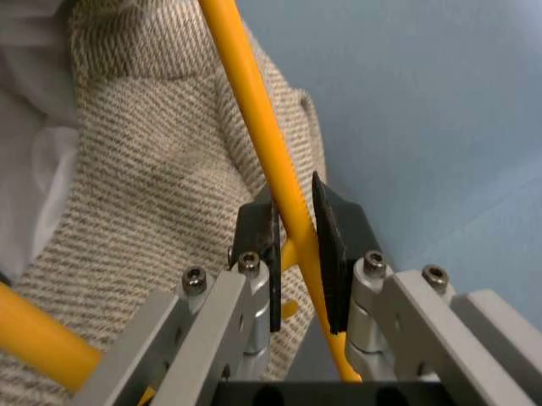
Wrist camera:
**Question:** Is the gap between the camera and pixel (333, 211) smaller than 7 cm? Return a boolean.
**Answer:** False

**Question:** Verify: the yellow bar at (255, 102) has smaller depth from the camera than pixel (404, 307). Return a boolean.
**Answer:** False

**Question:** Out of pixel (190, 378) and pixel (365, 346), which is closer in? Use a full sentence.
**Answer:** In this photo, of pixel (190, 378) and pixel (365, 346), the one closer to the camera is pixel (190, 378).

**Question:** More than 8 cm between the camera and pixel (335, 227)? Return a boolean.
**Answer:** True

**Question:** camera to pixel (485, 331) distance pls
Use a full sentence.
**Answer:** From where the picture was taken, pixel (485, 331) is about 6.7 cm away.

